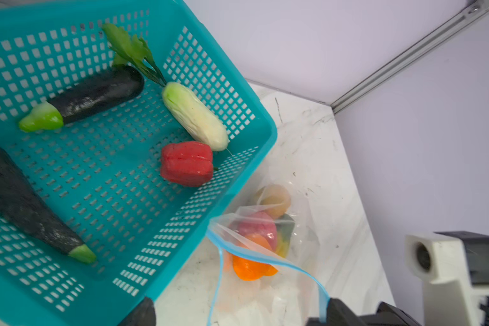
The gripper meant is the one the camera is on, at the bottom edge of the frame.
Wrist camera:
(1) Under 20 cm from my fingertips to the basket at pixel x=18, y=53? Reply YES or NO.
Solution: NO
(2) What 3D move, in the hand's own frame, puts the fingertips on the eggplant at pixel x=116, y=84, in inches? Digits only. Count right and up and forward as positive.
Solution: [-6.7, 2.9, 10.4]
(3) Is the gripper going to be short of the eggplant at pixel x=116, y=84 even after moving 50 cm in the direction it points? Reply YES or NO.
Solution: NO
